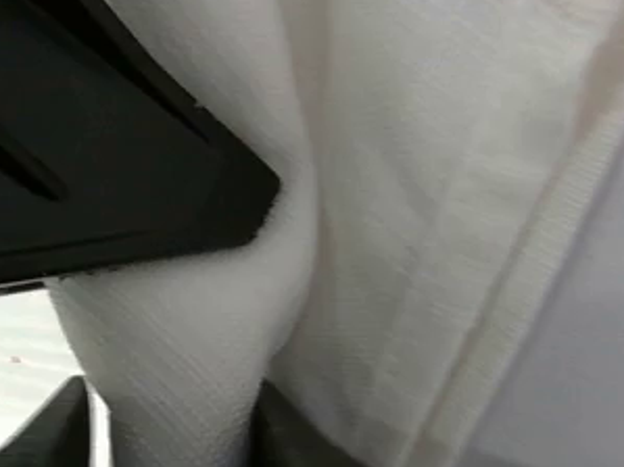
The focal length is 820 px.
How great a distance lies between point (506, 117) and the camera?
0.112 meters

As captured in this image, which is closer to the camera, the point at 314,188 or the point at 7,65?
the point at 7,65

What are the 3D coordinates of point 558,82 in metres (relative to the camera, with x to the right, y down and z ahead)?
(0.029, -0.018, 0.107)

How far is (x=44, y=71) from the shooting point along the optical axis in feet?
0.341

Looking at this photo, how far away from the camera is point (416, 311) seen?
0.414 feet

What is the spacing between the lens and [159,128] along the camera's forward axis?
0.114m

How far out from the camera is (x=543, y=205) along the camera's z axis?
111 millimetres

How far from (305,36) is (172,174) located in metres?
0.033

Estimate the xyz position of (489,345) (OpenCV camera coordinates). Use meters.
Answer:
(0.024, 0.016, 0.119)

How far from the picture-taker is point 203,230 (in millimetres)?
117

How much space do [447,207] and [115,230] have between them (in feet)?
0.153

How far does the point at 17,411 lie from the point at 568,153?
17.0 cm

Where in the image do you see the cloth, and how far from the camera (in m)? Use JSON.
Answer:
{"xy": [435, 101], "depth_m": 0.118}

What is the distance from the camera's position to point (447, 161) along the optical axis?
0.118 metres

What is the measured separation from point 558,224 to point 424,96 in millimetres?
25

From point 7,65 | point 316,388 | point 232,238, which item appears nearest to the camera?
point 7,65

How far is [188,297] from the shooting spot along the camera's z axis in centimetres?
12.1

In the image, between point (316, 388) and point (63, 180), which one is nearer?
point (63, 180)
